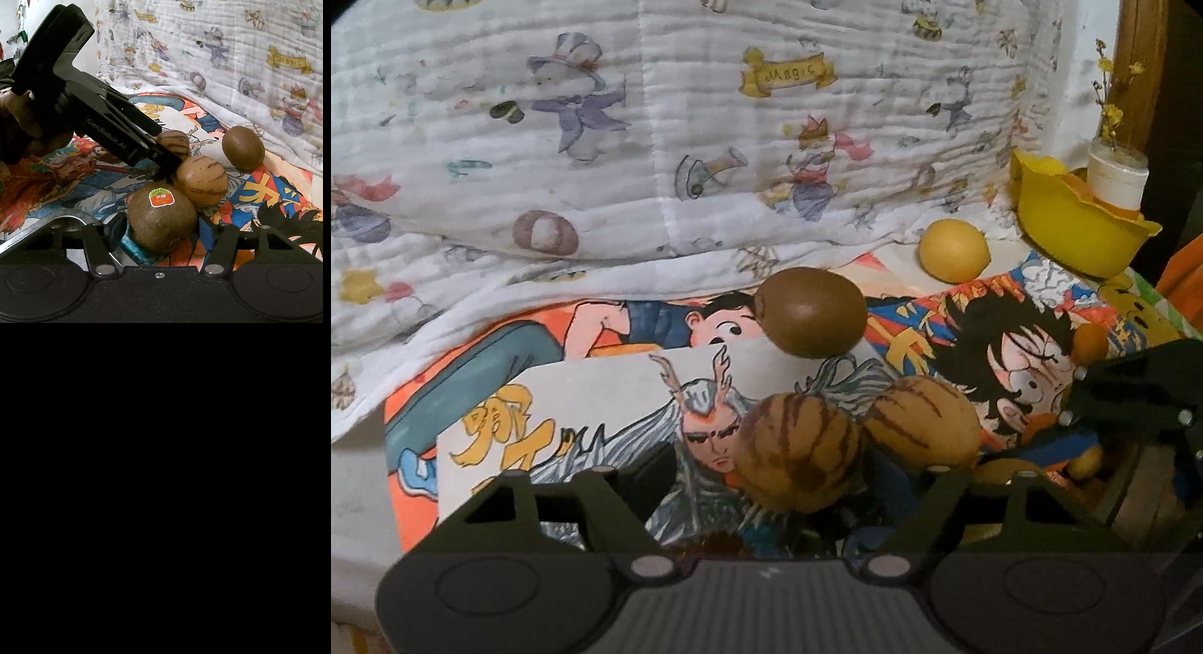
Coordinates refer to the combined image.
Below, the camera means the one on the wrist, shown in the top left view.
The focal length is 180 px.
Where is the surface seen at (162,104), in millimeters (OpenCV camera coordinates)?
(1, -108, 344)

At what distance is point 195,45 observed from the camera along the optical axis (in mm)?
289

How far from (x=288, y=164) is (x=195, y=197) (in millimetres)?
189

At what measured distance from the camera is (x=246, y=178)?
21.5 centimetres

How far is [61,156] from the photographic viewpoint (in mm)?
234

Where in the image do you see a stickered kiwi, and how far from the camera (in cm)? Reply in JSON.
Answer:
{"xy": [162, 218], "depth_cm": 11.7}

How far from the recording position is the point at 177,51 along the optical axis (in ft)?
1.06

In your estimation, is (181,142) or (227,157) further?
(227,157)

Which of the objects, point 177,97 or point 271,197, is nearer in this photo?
point 271,197

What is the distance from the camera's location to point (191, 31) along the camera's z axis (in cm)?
27.8

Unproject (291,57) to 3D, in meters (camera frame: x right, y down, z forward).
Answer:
(0.181, -0.149, 0.182)

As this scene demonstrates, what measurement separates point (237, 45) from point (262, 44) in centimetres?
4.2

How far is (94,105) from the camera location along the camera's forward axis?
0.13 metres

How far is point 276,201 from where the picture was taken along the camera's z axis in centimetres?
18.9

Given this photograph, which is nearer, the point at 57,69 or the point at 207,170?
the point at 57,69

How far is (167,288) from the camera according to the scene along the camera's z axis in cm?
4.5

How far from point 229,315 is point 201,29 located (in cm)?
35.9

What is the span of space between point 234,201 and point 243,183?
0.104ft
